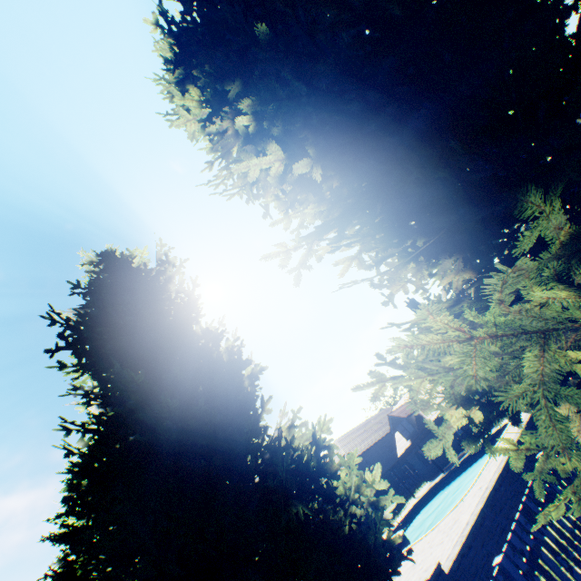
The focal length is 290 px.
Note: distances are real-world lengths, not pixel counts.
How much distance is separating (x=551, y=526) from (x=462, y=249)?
3.65 metres

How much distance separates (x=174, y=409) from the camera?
509 centimetres

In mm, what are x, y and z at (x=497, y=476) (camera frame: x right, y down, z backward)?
(5663, 5090, -7965)

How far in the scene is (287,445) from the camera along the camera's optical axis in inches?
200

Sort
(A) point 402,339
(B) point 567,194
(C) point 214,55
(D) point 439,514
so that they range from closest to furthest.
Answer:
(A) point 402,339
(B) point 567,194
(C) point 214,55
(D) point 439,514

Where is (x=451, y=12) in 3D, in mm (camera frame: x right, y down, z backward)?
(1160, -2004, -2092)

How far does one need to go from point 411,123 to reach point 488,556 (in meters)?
8.41

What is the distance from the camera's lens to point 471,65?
2.40 metres

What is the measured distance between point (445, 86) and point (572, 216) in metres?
1.61

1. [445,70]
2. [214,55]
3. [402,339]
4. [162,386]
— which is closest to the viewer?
[402,339]

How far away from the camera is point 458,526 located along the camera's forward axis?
10539 mm

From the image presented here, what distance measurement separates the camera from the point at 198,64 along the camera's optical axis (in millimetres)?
4160

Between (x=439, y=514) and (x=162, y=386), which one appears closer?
(x=162, y=386)

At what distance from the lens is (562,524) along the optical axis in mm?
3617

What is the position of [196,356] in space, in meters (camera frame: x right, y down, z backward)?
(-2.04, 1.43, -6.30)

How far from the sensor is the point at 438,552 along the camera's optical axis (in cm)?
998

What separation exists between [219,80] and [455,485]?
103 ft

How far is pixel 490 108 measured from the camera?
265 centimetres

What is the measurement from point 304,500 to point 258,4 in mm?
7184

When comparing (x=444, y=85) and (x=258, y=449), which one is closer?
(x=444, y=85)

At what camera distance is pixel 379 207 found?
273cm

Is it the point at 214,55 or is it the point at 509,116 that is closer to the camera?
the point at 509,116

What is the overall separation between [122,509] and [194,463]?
1993 mm
